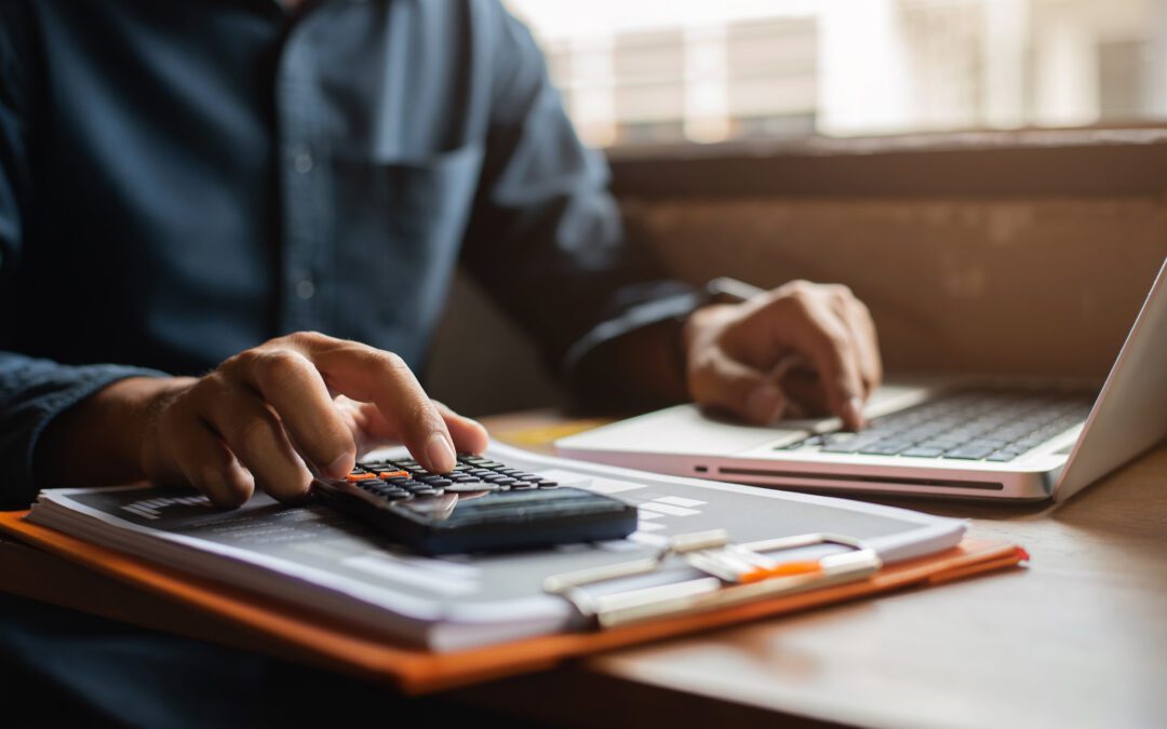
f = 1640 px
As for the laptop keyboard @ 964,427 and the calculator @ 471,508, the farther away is the laptop keyboard.
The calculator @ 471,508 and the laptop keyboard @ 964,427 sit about 32.7 cm from each other.
